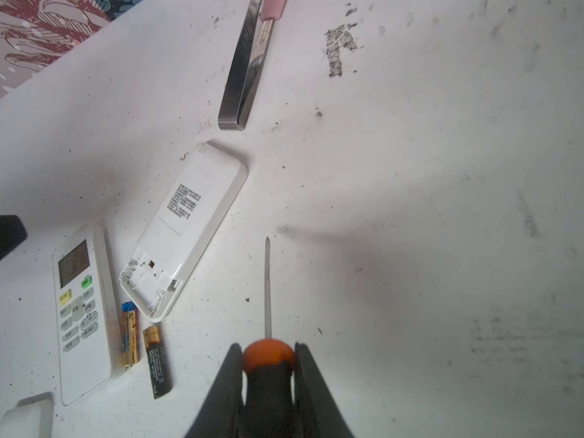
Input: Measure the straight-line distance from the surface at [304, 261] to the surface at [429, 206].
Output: 77 mm
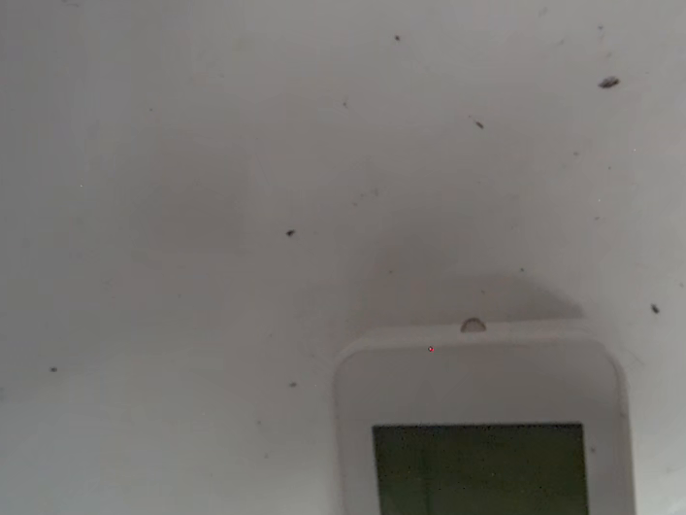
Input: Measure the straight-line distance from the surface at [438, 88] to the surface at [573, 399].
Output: 60 mm
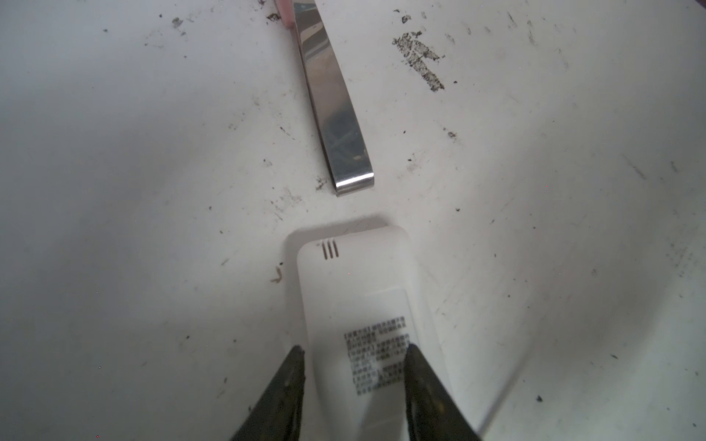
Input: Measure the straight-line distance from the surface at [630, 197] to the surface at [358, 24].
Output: 203 mm
